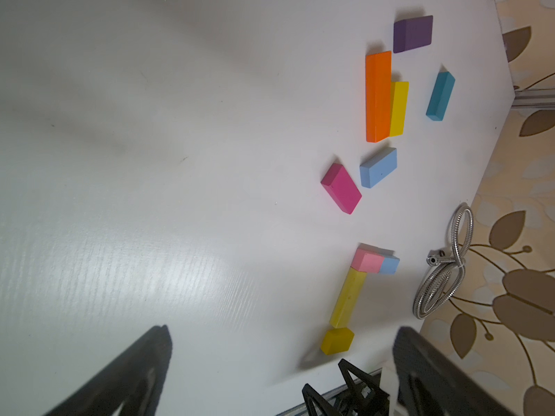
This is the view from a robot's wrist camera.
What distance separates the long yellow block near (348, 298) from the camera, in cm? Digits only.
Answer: 34.4
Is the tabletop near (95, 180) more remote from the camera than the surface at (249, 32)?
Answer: no
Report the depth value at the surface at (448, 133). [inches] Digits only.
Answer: 16.3
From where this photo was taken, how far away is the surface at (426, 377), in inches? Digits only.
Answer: 2.9
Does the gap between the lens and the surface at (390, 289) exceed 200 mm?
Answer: yes
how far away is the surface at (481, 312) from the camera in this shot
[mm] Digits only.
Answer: 604
